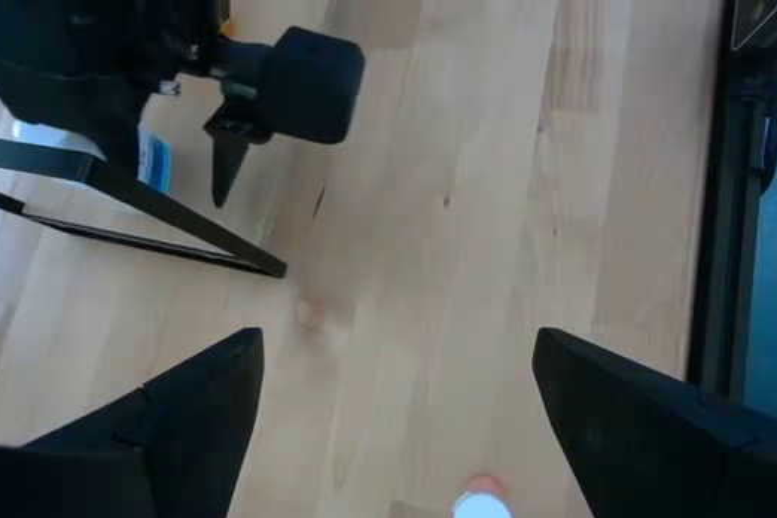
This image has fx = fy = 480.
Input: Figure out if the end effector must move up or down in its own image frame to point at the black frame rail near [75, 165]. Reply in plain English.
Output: Nudge it up.
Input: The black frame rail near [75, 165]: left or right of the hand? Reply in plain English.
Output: left
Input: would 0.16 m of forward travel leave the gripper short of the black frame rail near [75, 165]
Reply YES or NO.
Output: NO
